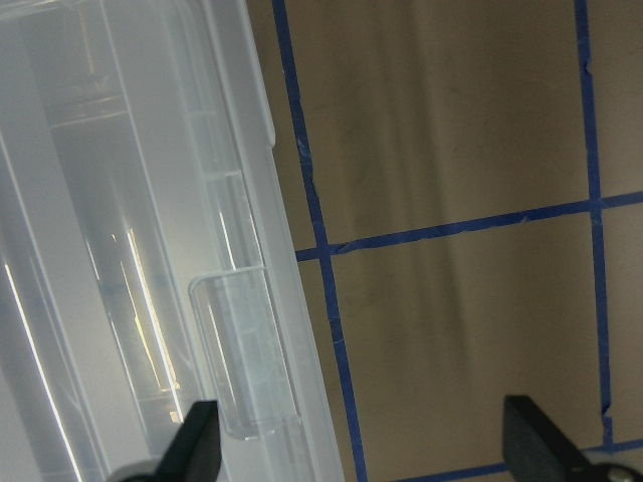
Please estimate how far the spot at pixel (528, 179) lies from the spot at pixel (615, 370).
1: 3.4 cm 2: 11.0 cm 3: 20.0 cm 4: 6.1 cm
3: 20.0 cm
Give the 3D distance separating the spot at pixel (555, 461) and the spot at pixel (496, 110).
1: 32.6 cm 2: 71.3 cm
1: 32.6 cm
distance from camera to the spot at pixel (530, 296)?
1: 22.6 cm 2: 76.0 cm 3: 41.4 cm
3: 41.4 cm
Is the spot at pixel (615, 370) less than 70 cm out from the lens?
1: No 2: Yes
2: Yes
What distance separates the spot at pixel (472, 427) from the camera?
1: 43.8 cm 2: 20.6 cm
1: 43.8 cm
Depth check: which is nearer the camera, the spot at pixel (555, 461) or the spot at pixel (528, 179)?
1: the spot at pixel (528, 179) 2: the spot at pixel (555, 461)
2: the spot at pixel (555, 461)
